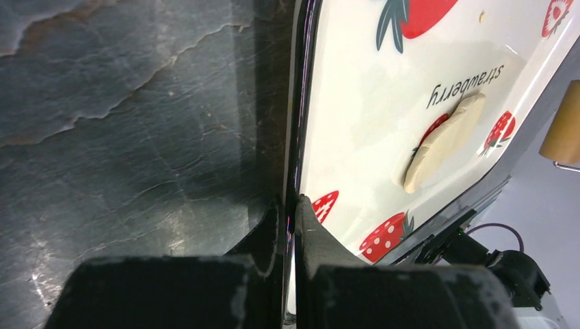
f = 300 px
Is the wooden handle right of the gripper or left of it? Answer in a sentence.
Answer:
The wooden handle lies to the gripper's right.
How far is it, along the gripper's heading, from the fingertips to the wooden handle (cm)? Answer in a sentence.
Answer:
Projected onto the approach axis, the distance from the fingertips to the wooden handle comes to 16.0 centimetres.
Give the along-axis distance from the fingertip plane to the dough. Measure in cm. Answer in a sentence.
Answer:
The remaining forward travel before the fingers are even with the dough is 8.9 centimetres.
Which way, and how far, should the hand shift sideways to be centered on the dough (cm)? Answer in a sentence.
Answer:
The side offset from the fingertips to the dough works out to 12.8 centimetres to the right.
